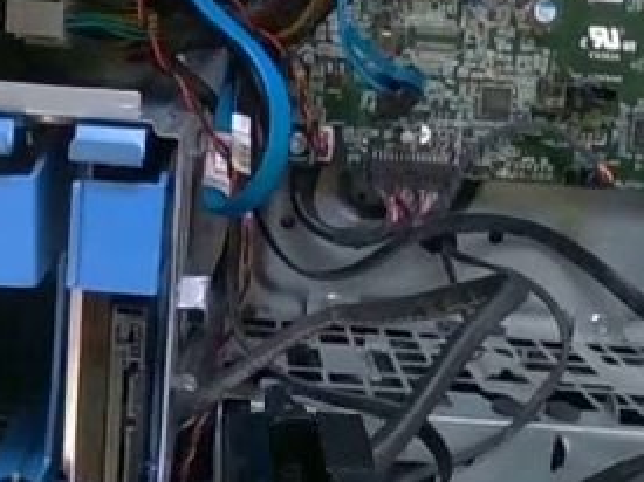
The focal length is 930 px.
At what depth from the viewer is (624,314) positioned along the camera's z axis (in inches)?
14.90

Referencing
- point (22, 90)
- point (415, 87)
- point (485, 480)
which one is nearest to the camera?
point (22, 90)

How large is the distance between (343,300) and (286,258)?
0.090 feet

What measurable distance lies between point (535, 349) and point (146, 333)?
0.184m

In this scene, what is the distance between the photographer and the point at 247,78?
0.970 feet

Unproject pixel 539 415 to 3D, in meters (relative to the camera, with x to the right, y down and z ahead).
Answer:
(0.065, 0.052, 0.296)

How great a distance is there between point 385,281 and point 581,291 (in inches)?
3.02

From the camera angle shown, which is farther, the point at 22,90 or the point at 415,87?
the point at 415,87

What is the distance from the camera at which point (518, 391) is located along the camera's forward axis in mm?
315

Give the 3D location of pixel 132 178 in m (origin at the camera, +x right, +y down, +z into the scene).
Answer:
(-0.044, -0.014, 0.212)

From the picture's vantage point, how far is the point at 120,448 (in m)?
0.226

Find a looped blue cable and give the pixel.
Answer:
[251,59]

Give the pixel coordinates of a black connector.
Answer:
(312,476)

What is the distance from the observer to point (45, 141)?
8.51 inches

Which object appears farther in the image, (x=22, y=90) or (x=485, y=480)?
(x=485, y=480)

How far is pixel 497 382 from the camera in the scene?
1.049ft

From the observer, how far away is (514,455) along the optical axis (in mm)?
291

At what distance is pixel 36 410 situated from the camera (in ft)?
1.000

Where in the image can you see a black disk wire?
[614,274]

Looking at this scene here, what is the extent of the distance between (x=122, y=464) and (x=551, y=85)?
0.692 ft
